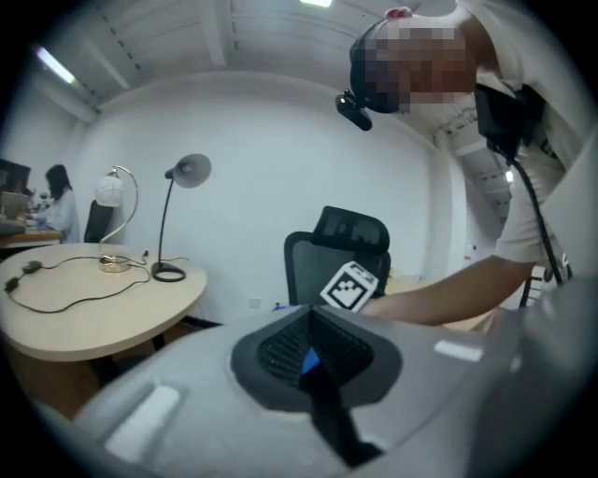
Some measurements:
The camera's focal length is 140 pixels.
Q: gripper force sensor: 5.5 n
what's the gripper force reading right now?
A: the gripper force sensor reads 5.5 n.
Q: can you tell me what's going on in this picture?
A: it's a fisheye view of a white-walled office with two lamps on a round table, a black mesh chair, a person leaning in on the right with a device on their head, and someone with dark hair in the background on the left.
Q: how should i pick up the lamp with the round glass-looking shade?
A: gently by its stem, not the shade
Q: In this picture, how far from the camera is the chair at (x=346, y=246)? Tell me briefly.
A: Roughly 47.0 cm.
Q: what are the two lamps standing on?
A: a round wooden table
